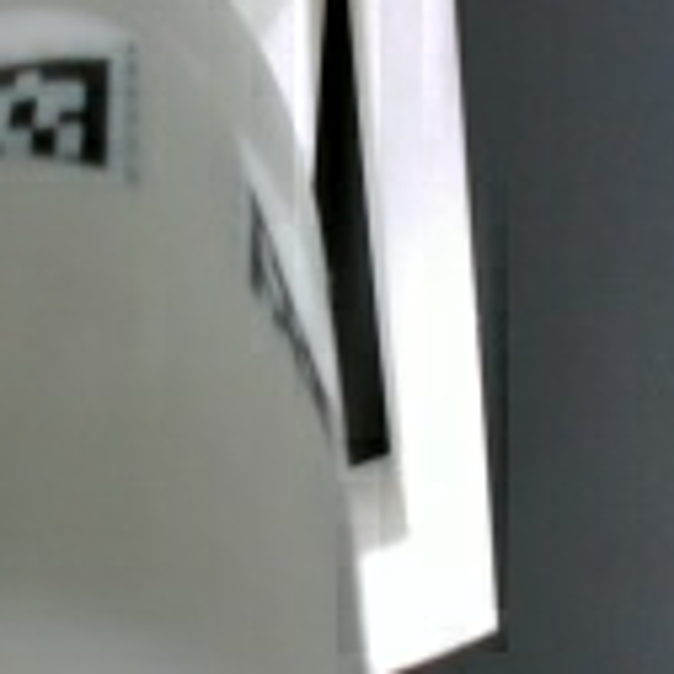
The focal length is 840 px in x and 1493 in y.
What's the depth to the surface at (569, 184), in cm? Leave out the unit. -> 22.6
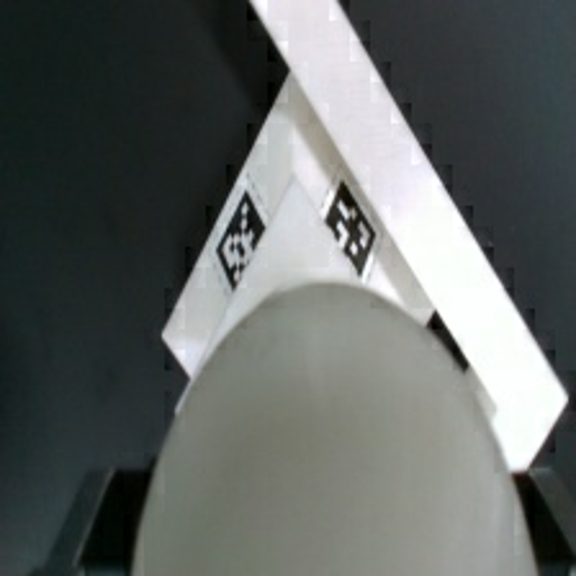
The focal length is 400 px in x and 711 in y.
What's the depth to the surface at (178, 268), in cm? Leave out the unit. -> 18.7
